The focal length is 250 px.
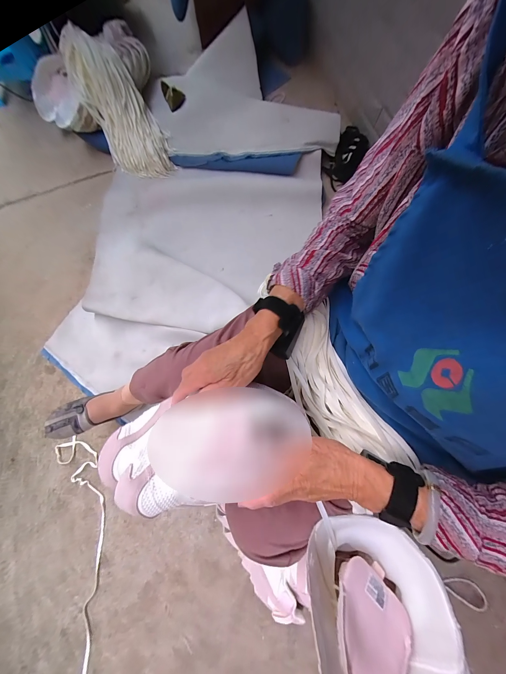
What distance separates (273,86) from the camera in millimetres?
1091

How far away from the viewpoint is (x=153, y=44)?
1.467 meters

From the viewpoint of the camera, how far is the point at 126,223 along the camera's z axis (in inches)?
34.57

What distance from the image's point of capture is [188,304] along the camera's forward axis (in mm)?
753

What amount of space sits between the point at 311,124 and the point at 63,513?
64.78 inches

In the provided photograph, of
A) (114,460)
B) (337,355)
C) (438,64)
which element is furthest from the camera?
(337,355)

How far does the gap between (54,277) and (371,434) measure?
1.055m

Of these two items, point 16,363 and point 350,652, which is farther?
point 16,363

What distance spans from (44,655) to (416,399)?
1075 mm

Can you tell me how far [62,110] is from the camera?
0.928 meters

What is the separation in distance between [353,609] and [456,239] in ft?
1.273

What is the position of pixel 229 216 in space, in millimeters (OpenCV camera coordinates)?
(-86, -445, 910)

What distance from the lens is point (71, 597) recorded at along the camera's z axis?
644mm

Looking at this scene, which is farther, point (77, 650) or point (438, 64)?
point (77, 650)

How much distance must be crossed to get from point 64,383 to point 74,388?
1.57 inches

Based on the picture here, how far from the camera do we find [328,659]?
0.218 meters

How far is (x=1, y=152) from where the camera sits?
1.103 m

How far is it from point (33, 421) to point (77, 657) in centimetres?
60.8

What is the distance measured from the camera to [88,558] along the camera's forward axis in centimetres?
66.1

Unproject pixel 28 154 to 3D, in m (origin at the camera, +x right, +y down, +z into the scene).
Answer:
(-1.008, -0.820, 1.109)

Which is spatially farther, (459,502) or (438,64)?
(459,502)

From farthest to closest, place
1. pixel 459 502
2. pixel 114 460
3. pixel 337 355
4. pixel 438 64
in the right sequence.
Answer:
1. pixel 337 355
2. pixel 114 460
3. pixel 459 502
4. pixel 438 64

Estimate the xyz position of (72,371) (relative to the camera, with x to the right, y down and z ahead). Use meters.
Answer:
(-0.566, 0.109, 0.775)
